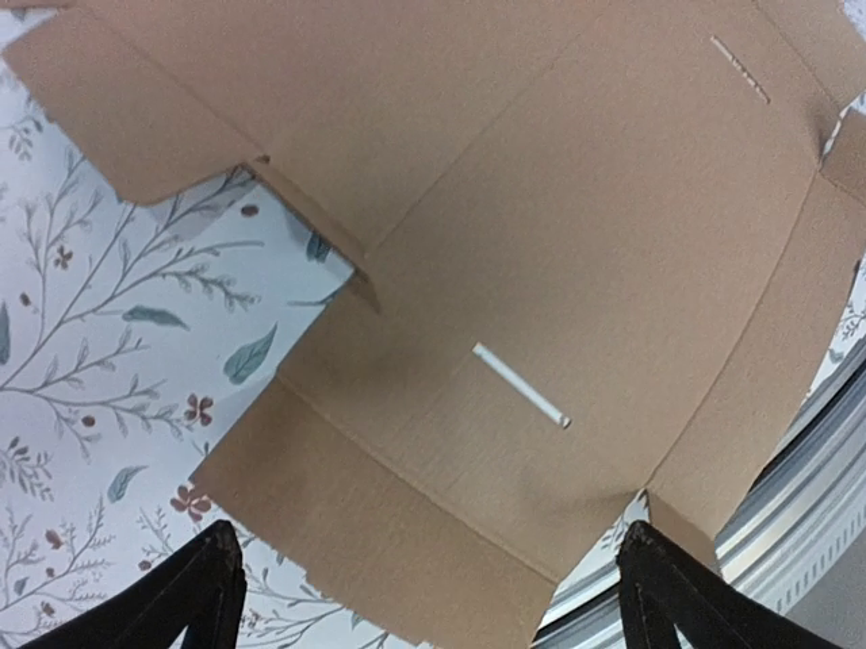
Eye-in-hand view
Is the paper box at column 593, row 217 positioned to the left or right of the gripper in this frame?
right

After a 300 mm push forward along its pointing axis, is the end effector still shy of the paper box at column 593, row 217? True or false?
False

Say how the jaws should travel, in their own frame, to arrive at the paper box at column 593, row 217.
78 mm right; 43 mm up; 147 mm forward

